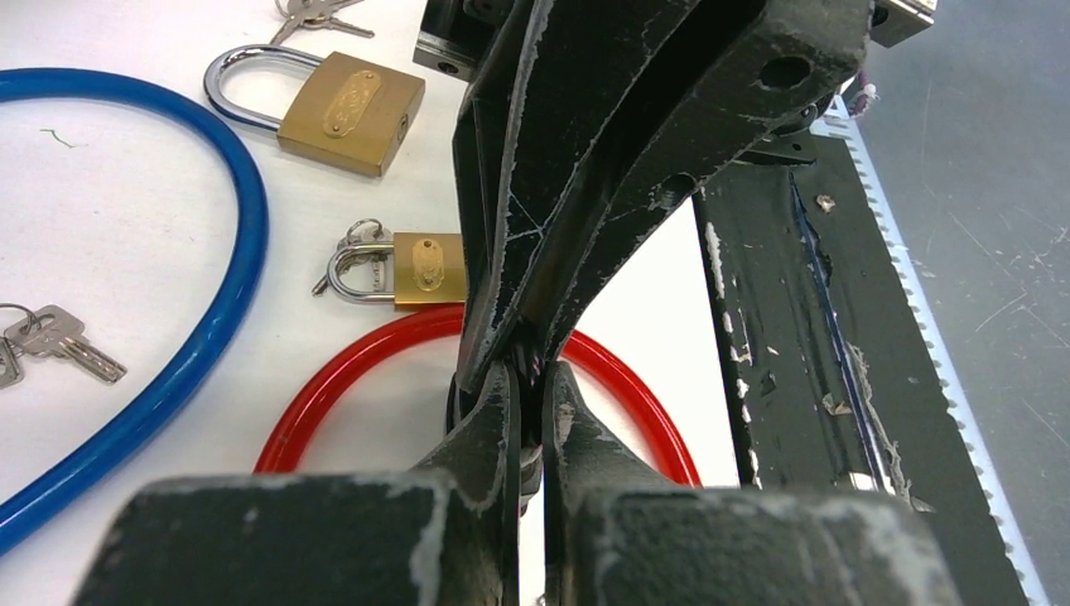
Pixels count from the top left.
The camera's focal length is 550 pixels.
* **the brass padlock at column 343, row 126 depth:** 256 mm.
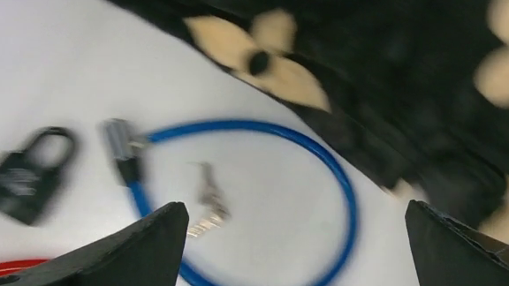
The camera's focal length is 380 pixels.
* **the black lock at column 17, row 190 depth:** 319 mm.
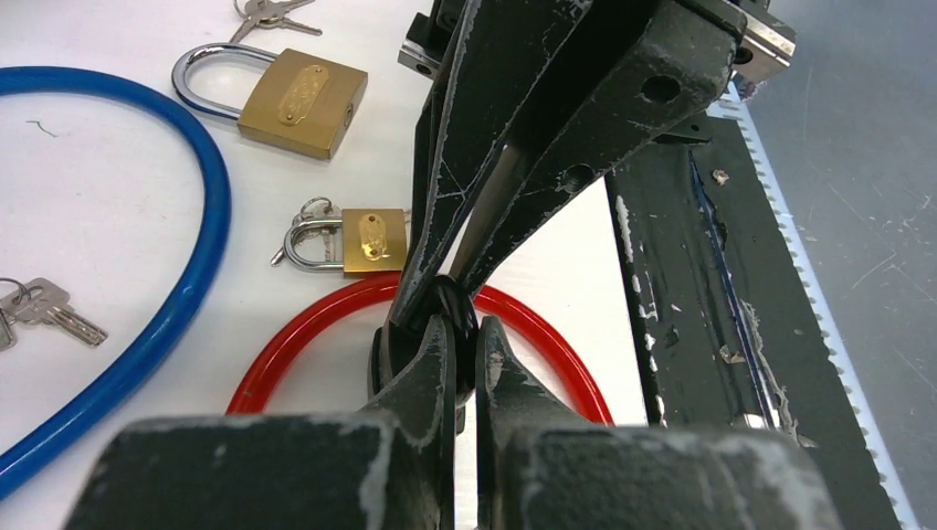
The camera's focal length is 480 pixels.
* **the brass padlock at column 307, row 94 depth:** 262 mm.
